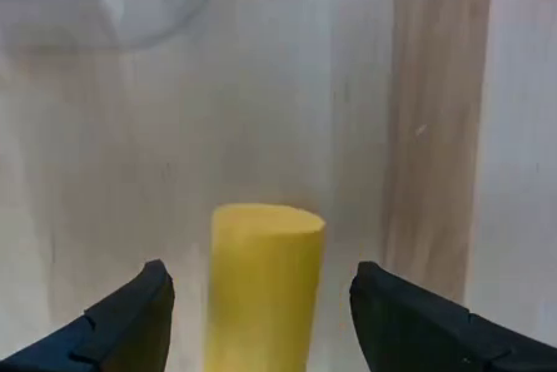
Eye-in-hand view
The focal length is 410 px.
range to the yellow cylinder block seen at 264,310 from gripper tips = 11 millimetres
